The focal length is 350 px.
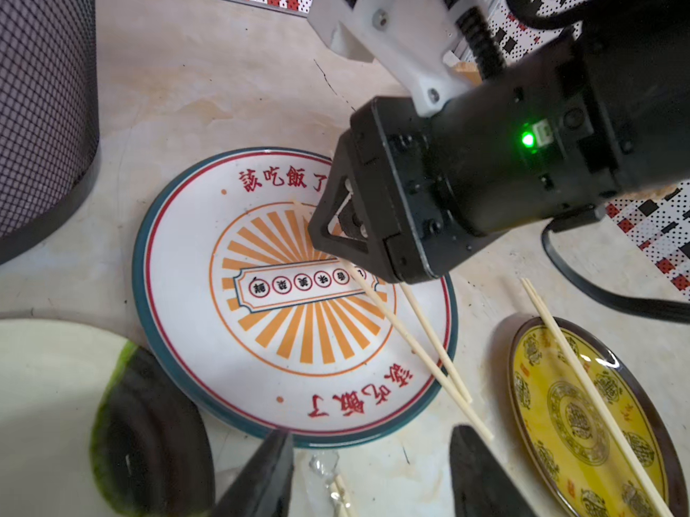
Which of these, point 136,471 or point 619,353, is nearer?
point 136,471

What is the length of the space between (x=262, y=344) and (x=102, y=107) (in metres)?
0.204

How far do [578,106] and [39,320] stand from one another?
217 mm

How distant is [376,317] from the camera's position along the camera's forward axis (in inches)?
9.52

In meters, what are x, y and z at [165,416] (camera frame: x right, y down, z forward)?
(-0.077, 0.064, 0.162)

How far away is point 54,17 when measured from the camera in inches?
5.83

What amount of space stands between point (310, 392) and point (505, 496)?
137mm

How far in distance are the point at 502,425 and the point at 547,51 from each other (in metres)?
0.217

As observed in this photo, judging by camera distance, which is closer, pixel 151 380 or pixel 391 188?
pixel 391 188

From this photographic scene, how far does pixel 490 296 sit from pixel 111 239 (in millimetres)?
280

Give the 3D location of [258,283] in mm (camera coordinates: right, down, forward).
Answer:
(-52, 14, 223)

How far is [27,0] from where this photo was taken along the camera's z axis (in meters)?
0.133

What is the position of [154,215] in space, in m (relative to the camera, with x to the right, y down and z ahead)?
(-0.103, -0.022, 0.202)

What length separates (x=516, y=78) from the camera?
114 mm

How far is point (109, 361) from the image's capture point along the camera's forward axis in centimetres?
16.7

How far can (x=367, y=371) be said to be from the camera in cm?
21.5

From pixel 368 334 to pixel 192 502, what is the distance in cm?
12.1

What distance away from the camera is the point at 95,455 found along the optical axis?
0.154 meters

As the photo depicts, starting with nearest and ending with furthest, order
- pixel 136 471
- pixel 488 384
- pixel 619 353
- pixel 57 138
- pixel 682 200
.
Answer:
pixel 136 471 < pixel 57 138 < pixel 488 384 < pixel 619 353 < pixel 682 200

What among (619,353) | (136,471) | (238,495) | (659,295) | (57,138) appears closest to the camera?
(238,495)

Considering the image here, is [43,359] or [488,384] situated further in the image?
[488,384]

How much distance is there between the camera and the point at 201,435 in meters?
0.157

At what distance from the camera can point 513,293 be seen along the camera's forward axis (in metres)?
0.321
